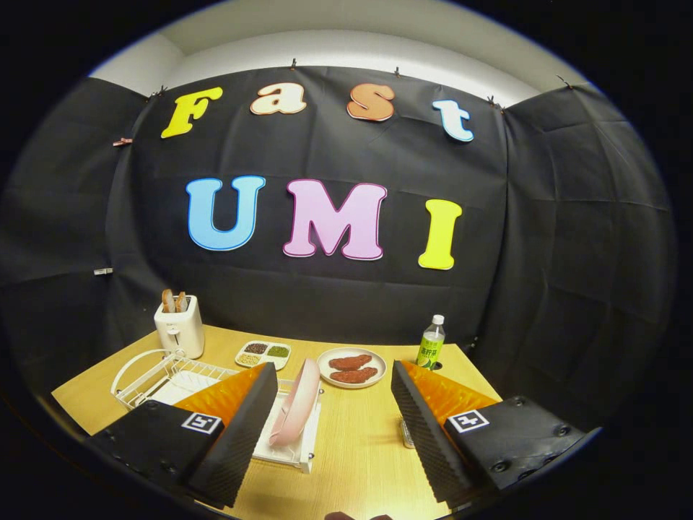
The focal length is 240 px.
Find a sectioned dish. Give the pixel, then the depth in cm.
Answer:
[262, 354], 61.0 cm

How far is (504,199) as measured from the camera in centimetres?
87.1

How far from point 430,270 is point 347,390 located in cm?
58.0

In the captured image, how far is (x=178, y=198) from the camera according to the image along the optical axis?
2.347 ft

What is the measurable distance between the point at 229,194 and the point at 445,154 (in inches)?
33.45

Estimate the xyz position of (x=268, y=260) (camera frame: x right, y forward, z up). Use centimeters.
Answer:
(-26.7, 78.5, 0.0)

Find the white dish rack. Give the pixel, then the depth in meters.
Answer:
(174, 378), 0.406 meters

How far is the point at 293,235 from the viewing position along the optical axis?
0.783 m

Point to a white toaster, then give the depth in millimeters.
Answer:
(180, 328), 489 millimeters

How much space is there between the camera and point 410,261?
33.40 inches

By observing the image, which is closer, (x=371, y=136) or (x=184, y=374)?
(x=184, y=374)

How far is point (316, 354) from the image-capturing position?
26.62 inches

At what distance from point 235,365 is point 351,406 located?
34.7 cm

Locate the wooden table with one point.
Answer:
(362, 448)

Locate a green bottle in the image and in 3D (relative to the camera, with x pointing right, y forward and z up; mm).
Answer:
(431, 344), at (223, 552, -248)

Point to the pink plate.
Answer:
(297,405)

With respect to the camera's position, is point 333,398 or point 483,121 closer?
point 333,398

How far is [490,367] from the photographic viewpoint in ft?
2.758

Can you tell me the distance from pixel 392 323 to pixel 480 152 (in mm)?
940

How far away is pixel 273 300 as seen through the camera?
0.805 meters

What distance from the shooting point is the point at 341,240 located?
806 mm

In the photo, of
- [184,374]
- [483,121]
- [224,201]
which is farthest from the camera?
[483,121]

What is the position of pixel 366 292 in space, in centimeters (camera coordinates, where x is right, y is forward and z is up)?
(7.2, 83.9, -13.2)
